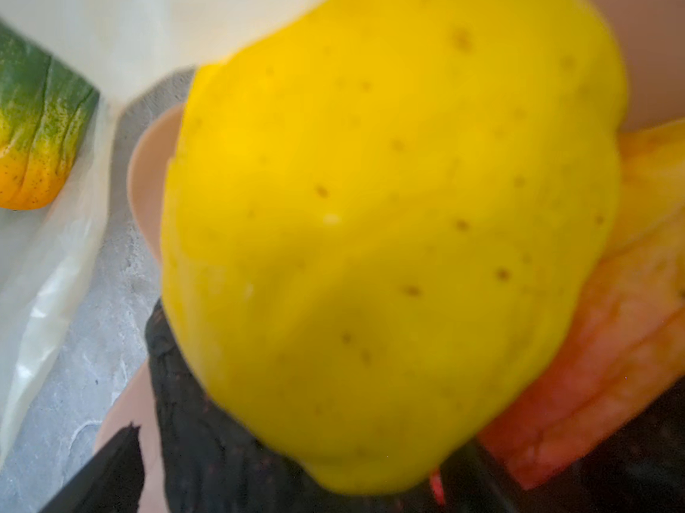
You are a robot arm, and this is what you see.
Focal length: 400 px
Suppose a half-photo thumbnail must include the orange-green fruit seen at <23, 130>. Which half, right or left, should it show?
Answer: Left.
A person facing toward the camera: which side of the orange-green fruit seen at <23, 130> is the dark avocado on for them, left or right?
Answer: Left.
